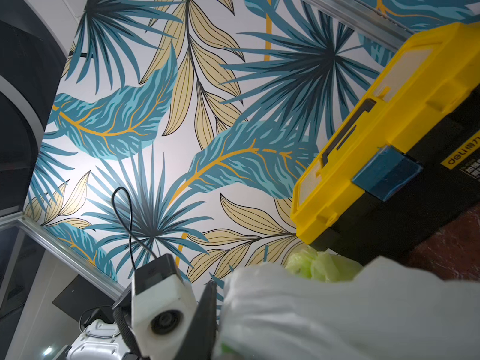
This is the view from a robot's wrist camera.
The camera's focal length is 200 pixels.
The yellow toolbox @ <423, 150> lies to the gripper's right.
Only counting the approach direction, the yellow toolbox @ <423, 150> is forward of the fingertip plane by 7.6 inches.
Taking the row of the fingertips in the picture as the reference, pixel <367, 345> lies below it.
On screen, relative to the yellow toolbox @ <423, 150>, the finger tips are lower.
